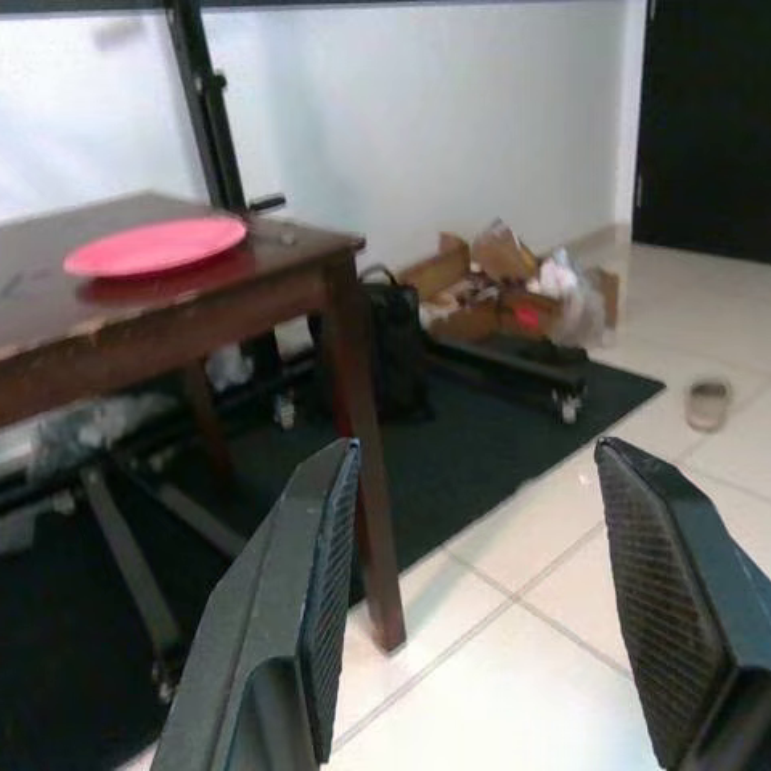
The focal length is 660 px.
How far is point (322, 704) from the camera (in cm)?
7.6
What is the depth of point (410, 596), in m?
1.092
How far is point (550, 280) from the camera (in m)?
1.801
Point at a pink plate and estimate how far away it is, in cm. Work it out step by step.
Location: (158, 248)
Edge pixels: (64, 267), (246, 228)
Size in pixels = sqrt((246 - 64)**2 + (267 - 228)**2) = 186 px
True size ~ 19.8 cm
Depth = focal length * true size / size in pixels = 660 * 19.8 / 186 = 70.3 cm
